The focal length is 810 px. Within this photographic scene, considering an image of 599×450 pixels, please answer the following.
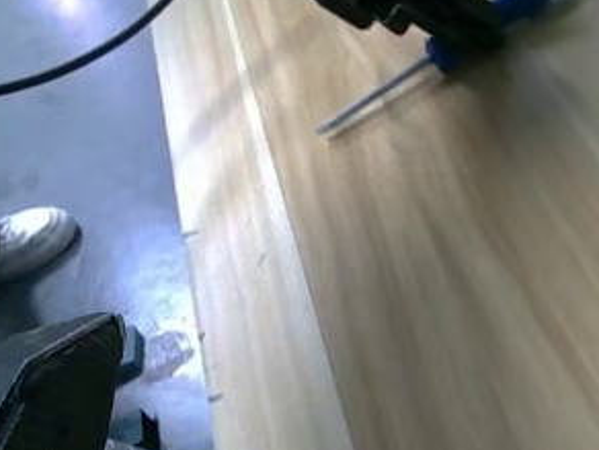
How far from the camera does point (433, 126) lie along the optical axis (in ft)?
1.313

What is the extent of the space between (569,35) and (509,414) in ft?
0.682

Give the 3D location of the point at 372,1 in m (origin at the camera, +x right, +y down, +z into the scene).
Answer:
(0.034, -0.104, 0.383)

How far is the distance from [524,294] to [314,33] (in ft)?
0.754

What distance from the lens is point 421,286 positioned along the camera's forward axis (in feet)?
1.124

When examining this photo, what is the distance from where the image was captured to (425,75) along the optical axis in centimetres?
42.6

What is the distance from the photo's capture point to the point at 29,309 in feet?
4.605

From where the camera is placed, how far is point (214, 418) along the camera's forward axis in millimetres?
339

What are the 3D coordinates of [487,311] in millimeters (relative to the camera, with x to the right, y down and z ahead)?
(76, 35, 322)

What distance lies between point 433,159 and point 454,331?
0.098 metres

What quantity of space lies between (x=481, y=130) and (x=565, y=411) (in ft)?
0.499

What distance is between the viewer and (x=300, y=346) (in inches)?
13.63

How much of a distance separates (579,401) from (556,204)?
0.094 meters

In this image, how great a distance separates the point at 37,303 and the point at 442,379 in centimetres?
121.3

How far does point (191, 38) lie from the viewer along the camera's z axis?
1.723 feet

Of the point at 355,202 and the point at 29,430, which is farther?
the point at 355,202

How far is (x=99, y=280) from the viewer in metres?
1.387

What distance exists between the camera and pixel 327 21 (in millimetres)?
486

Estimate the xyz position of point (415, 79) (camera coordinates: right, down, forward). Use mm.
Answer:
(61, -76, 427)
